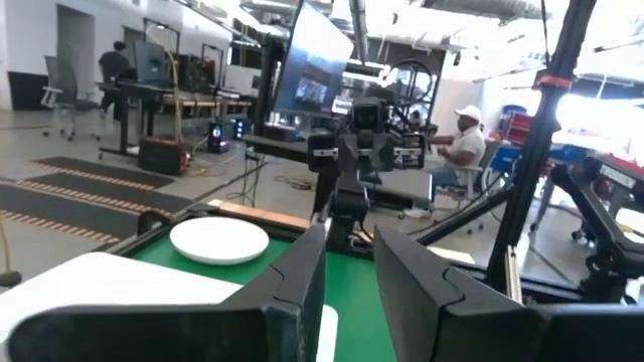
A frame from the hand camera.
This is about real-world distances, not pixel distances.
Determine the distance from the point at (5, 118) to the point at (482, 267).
6.57 meters.
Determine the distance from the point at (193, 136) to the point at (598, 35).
5.64 meters.
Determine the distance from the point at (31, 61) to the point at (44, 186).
3.13 meters.
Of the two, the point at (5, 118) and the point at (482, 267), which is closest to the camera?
The point at (482, 267).
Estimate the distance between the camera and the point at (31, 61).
4.75 meters.
